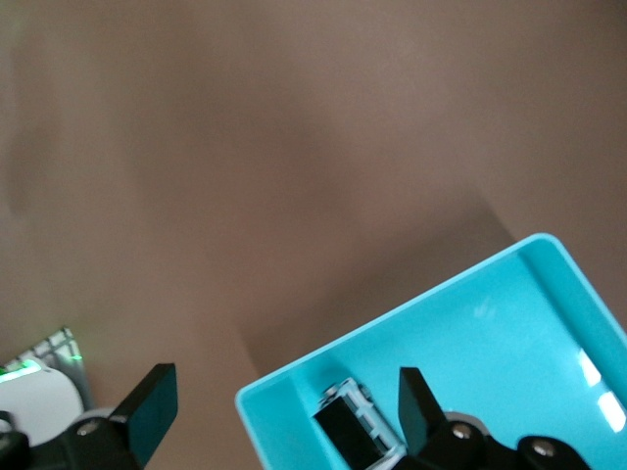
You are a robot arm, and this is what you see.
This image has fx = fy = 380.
Find the bin and give the pixel. Answer 'absent' if you can't see it.

(548, 305)

Camera distance of point (522, 113)? A rough figure will do. Say it as you would aloud.

three hundred eighty-seven millimetres

